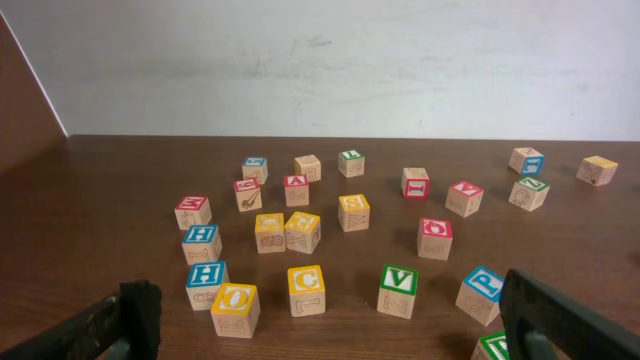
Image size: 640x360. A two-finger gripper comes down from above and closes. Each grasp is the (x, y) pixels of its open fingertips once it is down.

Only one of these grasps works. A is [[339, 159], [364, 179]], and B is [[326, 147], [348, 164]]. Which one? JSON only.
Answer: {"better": "A", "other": "finger_hits_object"}

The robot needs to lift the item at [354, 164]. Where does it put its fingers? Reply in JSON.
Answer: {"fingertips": [[335, 171], [366, 165]]}

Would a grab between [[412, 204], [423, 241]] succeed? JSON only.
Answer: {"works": false, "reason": "finger_hits_object"}

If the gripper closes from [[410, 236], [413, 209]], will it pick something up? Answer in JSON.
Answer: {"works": false, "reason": "finger_hits_object"}

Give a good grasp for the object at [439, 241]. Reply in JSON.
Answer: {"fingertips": [[406, 240], [458, 247]]}

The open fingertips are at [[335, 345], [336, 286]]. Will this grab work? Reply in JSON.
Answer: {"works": false, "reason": "slips"}

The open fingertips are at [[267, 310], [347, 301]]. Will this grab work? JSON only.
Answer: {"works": true}

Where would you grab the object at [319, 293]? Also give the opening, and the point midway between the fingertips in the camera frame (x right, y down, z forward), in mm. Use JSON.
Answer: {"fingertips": [[278, 301], [334, 292]], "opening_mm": 51, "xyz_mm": [-13, 106, 295]}

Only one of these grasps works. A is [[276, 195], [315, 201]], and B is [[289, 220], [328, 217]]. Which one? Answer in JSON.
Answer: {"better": "A", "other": "misses"}

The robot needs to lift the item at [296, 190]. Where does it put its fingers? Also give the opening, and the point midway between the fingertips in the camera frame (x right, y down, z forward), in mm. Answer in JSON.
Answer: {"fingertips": [[279, 197], [314, 194]], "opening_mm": 47, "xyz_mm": [-32, 21, 438]}

